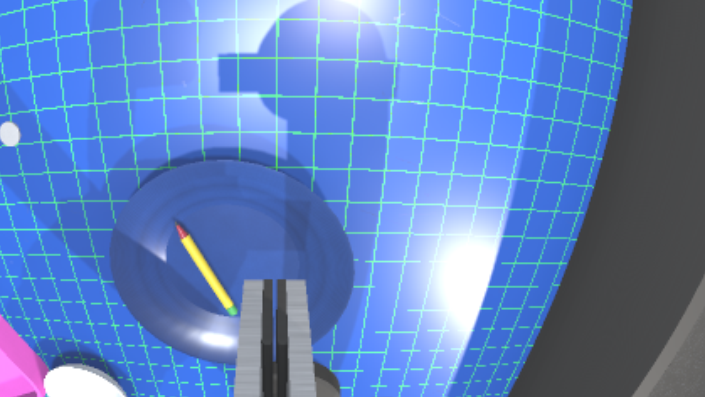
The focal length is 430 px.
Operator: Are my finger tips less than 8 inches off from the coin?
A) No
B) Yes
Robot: A
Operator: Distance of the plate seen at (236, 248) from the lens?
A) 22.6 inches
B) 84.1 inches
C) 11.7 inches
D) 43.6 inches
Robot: C
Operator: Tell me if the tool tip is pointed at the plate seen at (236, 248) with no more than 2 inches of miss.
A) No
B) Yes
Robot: A
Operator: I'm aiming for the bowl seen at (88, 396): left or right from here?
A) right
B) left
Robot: B
